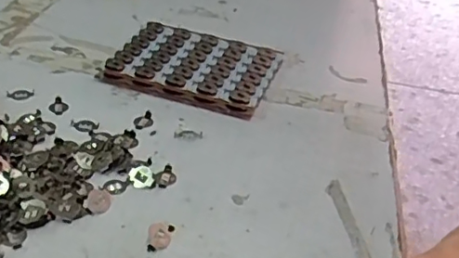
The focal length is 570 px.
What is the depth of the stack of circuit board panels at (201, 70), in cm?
53.5
